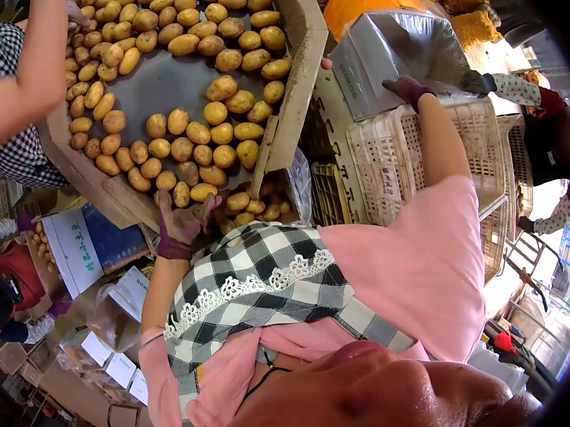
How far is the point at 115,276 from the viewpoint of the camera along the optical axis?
98.1 centimetres

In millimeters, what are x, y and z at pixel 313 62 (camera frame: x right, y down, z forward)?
(53, -253, 304)

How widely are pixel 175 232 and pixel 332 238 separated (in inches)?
10.89

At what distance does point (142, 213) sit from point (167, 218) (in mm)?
57

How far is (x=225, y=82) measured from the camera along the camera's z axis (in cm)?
33.7

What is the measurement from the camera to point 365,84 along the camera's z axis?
490mm

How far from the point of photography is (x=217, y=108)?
14.53 inches

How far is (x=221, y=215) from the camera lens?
598 mm

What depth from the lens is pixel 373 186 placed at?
2.109ft

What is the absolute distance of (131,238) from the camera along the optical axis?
0.829m

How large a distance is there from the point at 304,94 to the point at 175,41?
266 mm

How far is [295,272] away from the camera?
0.223 metres

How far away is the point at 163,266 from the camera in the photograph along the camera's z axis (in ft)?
1.119

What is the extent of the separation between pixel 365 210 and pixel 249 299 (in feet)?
2.053

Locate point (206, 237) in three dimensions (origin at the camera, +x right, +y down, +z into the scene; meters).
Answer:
(-0.243, 0.077, 0.653)

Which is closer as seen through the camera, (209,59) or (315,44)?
(315,44)

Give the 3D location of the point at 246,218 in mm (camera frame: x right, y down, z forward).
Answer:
(-105, 14, 597)

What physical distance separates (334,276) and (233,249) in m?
0.138

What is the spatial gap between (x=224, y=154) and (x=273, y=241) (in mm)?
229
